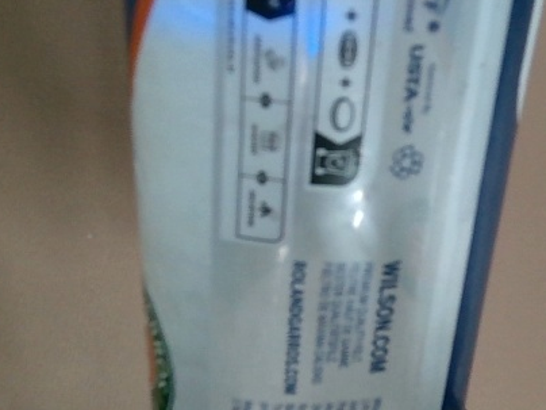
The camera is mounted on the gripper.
**Question:** What two moves in the plane normal to the approach direction would put the TCP in line with the can at <335, 22>?
**Answer:** 0.8 cm to the right, 9.2 cm up

